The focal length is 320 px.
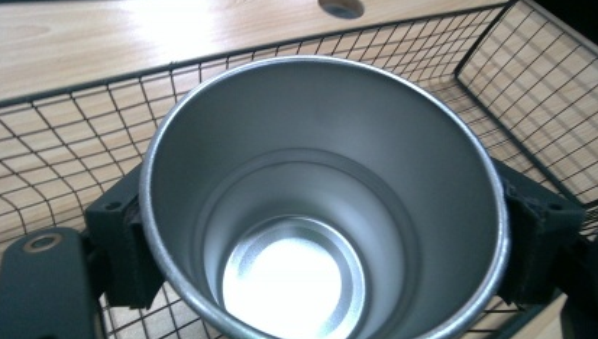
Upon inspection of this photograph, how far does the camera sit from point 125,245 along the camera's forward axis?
0.067 metres

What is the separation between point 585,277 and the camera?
6.2cm

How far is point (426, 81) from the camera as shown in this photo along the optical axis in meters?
0.280

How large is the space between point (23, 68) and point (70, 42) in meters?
0.038

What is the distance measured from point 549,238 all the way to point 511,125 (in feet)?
0.804

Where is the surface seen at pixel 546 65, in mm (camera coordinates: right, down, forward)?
(255, -107, 323)

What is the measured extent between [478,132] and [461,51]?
0.099 m

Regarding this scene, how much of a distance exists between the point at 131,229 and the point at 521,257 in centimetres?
8.6

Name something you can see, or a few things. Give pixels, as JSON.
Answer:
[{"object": "steel cup", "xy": [323, 206]}]

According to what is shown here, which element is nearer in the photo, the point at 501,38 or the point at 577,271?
the point at 577,271

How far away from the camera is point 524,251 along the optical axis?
69 mm

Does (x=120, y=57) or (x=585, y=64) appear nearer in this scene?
(x=120, y=57)

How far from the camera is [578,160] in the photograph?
0.257m

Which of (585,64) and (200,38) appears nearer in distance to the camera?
(200,38)

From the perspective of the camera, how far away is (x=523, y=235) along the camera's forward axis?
7.0 centimetres

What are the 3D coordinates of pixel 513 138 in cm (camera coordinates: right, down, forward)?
(17.6, -2.6, 25.7)

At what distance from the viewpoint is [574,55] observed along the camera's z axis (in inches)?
13.58

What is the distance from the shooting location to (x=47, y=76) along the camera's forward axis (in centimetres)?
22.1
